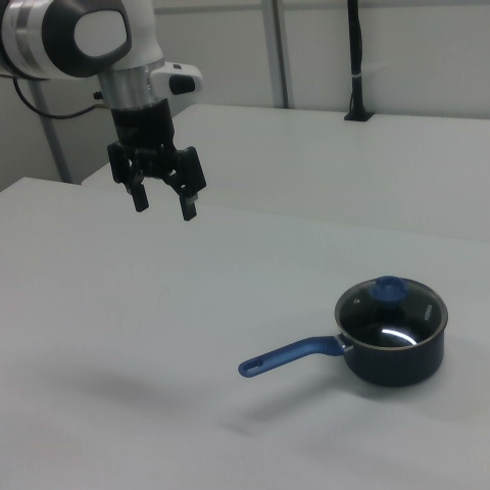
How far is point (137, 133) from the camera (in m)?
0.80
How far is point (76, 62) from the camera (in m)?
0.68
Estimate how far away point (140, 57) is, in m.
0.76
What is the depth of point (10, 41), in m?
0.69
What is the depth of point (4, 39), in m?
0.69
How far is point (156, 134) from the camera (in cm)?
80.6
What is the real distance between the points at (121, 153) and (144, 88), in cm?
13.7
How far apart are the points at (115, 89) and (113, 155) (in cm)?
13.2
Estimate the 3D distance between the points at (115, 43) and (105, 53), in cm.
1.9
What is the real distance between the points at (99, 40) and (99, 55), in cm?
1.6
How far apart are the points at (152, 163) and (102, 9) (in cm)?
21.4
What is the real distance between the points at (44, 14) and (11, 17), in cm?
5.5
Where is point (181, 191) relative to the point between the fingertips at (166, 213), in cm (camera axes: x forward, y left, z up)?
-5.8, -2.9, 2.7
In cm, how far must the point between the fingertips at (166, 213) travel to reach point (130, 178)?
7.2
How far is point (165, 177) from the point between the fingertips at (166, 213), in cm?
7.8
